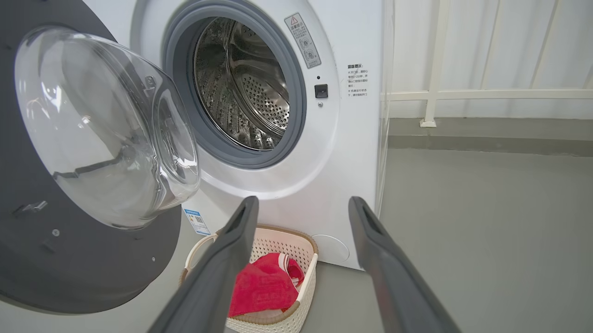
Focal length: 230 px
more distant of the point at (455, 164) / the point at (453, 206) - The point at (455, 164)
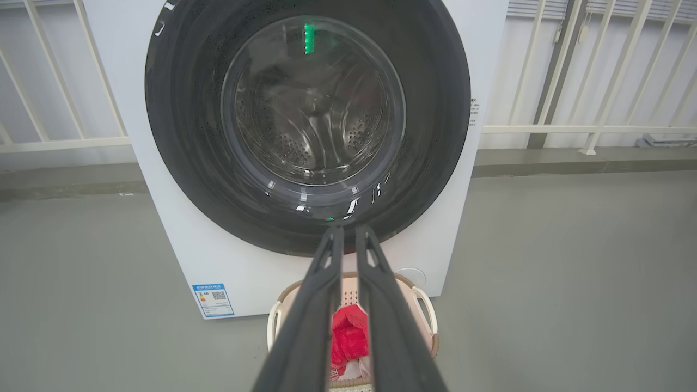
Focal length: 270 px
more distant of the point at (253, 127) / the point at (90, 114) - The point at (90, 114)
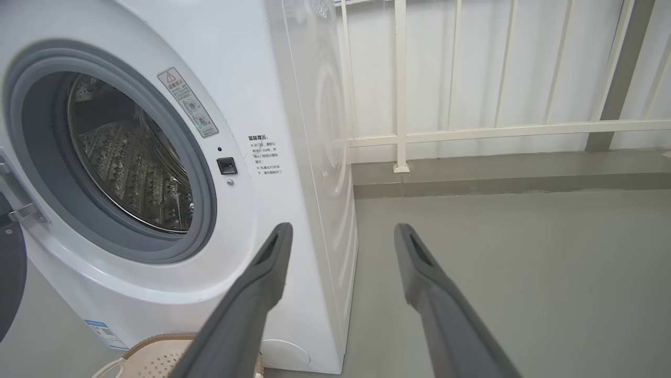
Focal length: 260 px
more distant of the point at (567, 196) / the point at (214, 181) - The point at (567, 196)
